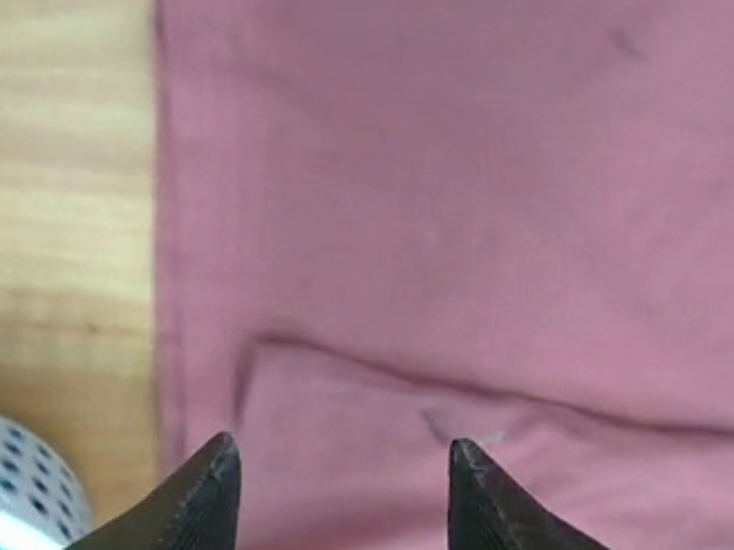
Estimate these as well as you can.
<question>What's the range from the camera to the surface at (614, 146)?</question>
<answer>Maybe 29.8 cm.</answer>
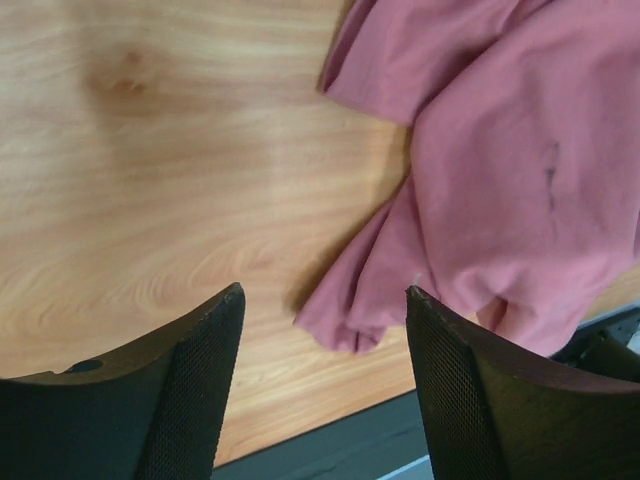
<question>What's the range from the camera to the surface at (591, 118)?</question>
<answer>Maybe 20.0 cm.</answer>
